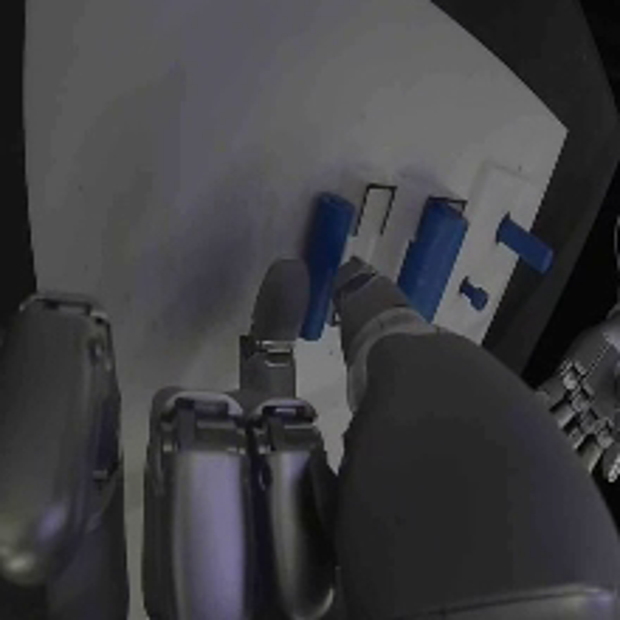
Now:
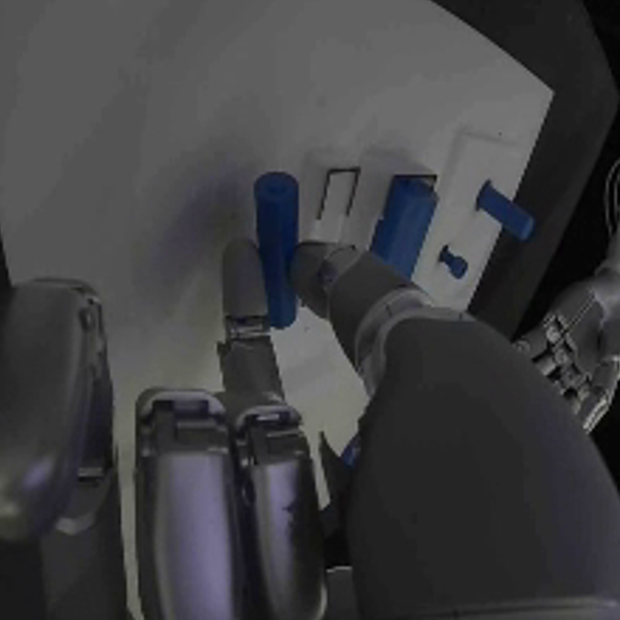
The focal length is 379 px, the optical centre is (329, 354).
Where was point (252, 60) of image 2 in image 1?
[297, 71]
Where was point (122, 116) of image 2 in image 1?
[169, 111]
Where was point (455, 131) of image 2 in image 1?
[478, 161]
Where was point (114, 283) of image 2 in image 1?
[147, 287]
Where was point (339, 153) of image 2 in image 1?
[375, 170]
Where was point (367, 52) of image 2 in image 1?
[403, 75]
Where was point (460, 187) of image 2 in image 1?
[483, 218]
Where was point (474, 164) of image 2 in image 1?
[496, 197]
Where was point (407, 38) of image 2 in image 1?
[438, 65]
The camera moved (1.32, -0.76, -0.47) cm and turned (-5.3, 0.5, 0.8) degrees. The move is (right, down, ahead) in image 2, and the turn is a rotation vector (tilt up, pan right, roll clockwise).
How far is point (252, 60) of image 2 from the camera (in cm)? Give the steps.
In image 1: (297, 71)
Lens distortion: too large to triangulate
Estimated depth ≈ 11.3 cm
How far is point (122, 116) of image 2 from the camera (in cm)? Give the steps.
In image 1: (169, 111)
Lens distortion: too large to triangulate
Estimated depth ≈ 9.4 cm
